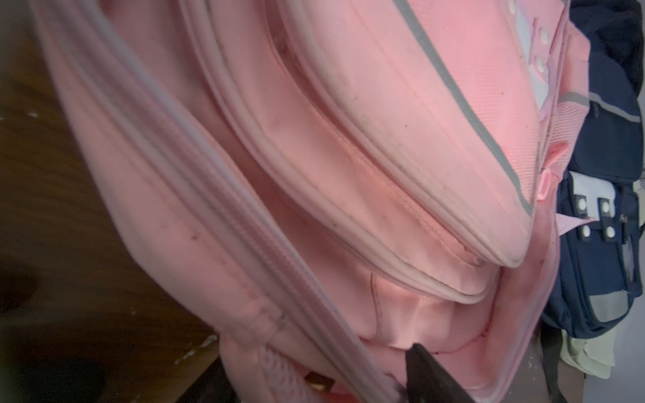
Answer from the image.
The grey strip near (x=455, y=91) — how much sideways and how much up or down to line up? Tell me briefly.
56mm to the right and 85mm up, then it's aligned.
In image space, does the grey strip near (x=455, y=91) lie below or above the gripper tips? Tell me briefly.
In the image, the grey strip near (x=455, y=91) is above the gripper tips.
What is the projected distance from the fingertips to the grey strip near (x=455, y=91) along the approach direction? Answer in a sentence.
The grey strip near (x=455, y=91) is 41mm ahead.
